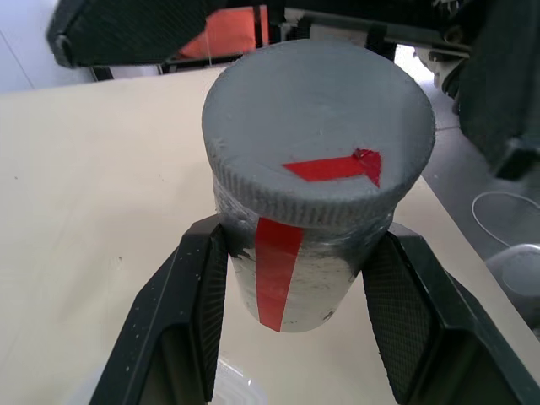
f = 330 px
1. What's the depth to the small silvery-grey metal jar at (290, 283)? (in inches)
It's roughly 3.2 inches from the lens.
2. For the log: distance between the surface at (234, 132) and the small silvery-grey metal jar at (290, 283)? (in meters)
roughly 0.039 meters
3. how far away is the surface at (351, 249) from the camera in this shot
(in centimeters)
Maybe 7.0 centimeters.
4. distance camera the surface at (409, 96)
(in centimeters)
That's 6.9 centimeters.
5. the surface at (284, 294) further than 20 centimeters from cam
no
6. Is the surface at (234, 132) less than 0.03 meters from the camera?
no
